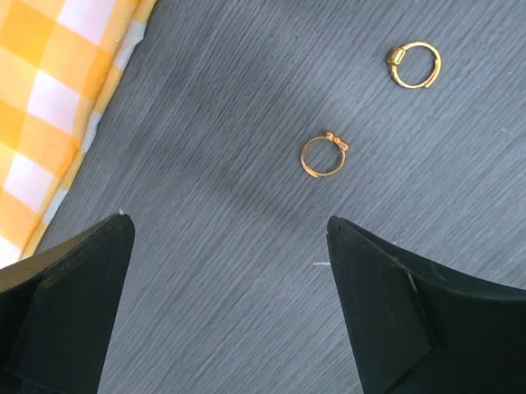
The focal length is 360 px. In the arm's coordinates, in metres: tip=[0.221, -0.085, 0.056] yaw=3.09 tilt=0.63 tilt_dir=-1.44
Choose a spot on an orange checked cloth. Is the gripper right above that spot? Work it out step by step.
Orange checked cloth: pixel (43, 32)
Where the gripper would land: (240, 190)
Error right in the picture ≈ -0.096 m
Error up in the picture ≈ 0.079 m
Picture right, in the arm's axes = (cos(yaw), sin(yaw)) = (cos(3.09), sin(3.09)) = (-0.999, 0.052)
Picture up, in the arm's axes = (-sin(yaw), cos(yaw)) = (-0.052, -0.999)
Move = error right × picture right + error up × picture up = -0.096 × (-0.999, 0.052) + 0.079 × (-0.052, -0.999) = (0.092, -0.084) m
New position = tip + move = (0.221, -0.085) + (0.092, -0.084) = (0.313, -0.169) m
Length of the move = √(0.092² + (-0.084)²) = 0.125 m
Lined up (within 0.02 m)? 0.125 ≥ 0.02, so no
